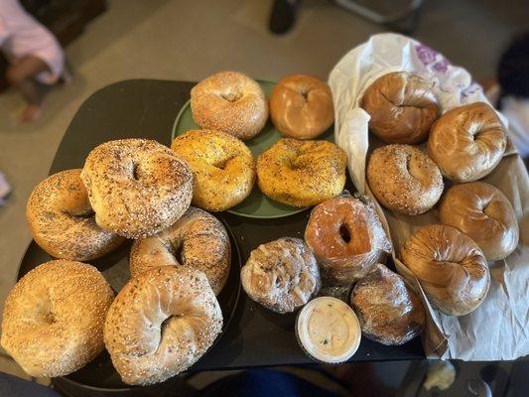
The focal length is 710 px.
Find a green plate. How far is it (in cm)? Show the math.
Position in the image: (256, 148)
Opposite edges: (189, 100), (288, 215)
Size in the image = sqrt((288 - 189)^2 + (215 - 100)^2) = 152 px
True size ≈ 21.4 cm
Distance from the camera = focal length * true size / size in the image = 710 * 21.4 / 152 = 100.0 cm
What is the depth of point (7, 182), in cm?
134.4
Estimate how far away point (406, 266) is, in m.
0.945
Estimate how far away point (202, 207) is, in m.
0.962
